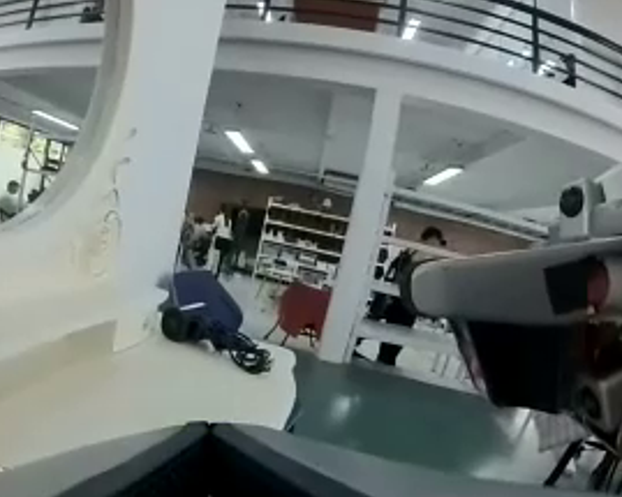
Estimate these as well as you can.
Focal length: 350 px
[request] For this image, is the camera closer to the point at (x=495, y=75) or not, when compared with the point at (x=126, y=72)?
[reply] no
[request] Distance of the point at (x=172, y=204) from the lens in m?
[reply] about 1.00 m
[request] Please compute the straight-line distance between the point at (x=495, y=75) and the point at (x=172, y=204). I need it in m.
[reply] about 2.95 m
[request] Estimate the camera's range to the point at (x=324, y=405). I need it in m.
[reply] about 2.27 m
[request] Say how far the point at (x=378, y=169) is from the point at (x=324, y=405). I need it in m.
[reply] about 1.84 m
[request] The point at (x=378, y=169) closer than 3.9 m to the lens?
[reply] yes
[request] Where along the depth axis is the point at (x=341, y=119), counting from the camera in m?
[reply] about 3.70 m
[request] distance camera the point at (x=116, y=125)
I need it in m.
[reply] about 0.53 m
